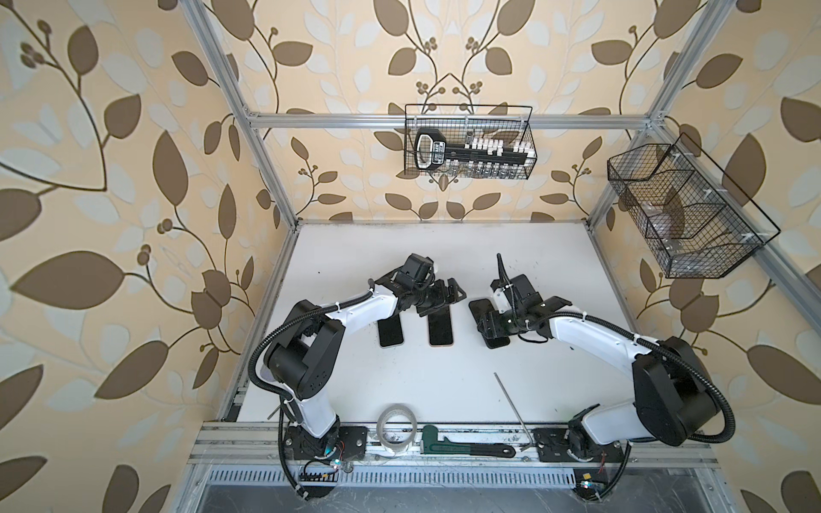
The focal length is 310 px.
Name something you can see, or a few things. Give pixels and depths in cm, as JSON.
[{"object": "black socket set holder", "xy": [480, 155], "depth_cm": 83.8}, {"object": "clear tape roll", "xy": [388, 411], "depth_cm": 76.7}, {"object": "thin metal rod", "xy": [532, 443], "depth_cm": 75.5}, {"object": "green black pipe wrench", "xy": [429, 444], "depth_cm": 74.0}]
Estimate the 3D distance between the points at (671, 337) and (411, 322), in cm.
63.5
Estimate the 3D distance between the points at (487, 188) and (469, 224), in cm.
16.0
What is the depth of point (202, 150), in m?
0.78
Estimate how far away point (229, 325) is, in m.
0.88
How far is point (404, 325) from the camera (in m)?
0.96
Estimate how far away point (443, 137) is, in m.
0.82
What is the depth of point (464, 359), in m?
0.90
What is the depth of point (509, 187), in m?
1.14
